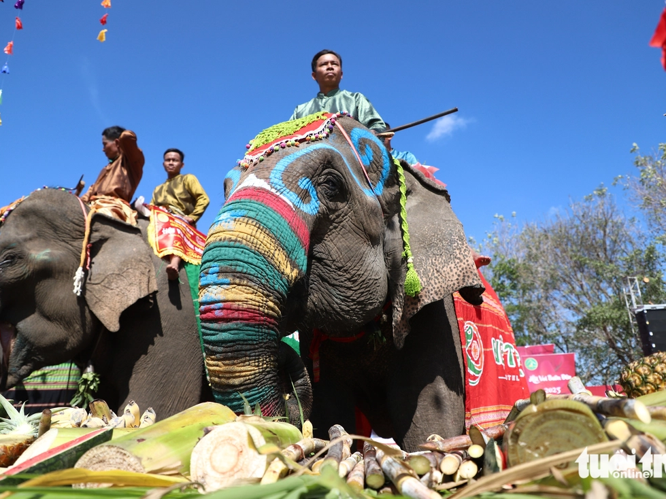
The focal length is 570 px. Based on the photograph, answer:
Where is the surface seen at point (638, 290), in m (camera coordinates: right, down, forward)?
(10.09, 1.36, 19.05)

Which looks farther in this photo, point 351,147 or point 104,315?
point 104,315

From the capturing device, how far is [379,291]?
304cm

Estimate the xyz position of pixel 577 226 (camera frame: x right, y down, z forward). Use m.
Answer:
(10.19, -0.96, 24.05)

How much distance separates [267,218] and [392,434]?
2321 millimetres

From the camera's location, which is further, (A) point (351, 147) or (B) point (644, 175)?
(B) point (644, 175)

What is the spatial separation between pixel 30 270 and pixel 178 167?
316cm

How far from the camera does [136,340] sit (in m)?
4.44

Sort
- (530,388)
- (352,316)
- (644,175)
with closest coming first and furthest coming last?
(352,316)
(530,388)
(644,175)

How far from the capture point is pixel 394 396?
11.0 ft

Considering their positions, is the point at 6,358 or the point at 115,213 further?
the point at 115,213

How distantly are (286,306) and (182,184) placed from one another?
15.2ft

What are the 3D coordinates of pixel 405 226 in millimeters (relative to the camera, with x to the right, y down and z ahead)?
(425, -139, 3393)

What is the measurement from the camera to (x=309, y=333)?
3351 mm

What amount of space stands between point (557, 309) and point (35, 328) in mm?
22062

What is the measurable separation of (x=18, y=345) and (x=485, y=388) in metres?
3.38

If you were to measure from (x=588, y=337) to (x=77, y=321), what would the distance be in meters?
21.0

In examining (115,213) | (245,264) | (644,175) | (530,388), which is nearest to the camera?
(245,264)

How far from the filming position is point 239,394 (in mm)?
2256

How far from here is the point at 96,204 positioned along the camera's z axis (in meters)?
5.05

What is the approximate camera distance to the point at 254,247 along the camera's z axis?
2424 mm

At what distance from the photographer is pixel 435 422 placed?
3201 mm

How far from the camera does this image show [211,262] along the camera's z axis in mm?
2436
